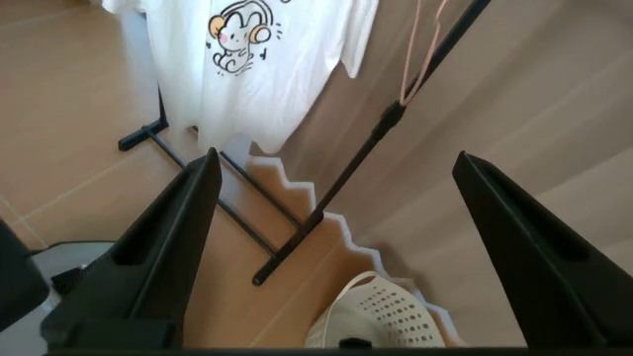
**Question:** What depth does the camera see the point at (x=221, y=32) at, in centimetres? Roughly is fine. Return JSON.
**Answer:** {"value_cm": 65}

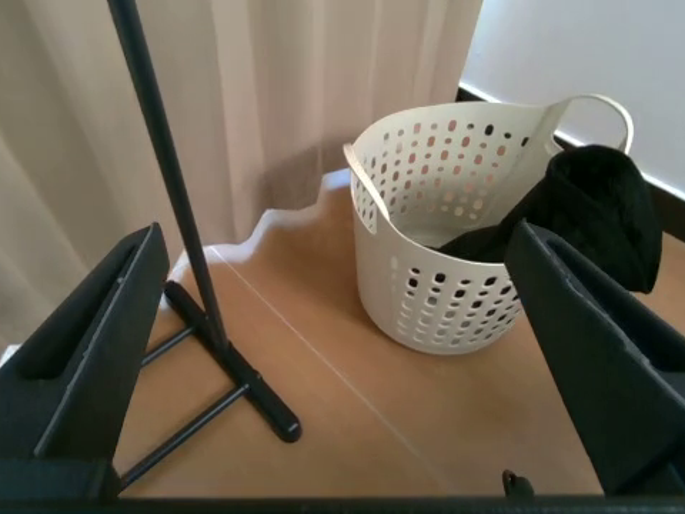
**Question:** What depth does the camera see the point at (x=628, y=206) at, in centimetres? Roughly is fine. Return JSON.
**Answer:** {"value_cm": 65}

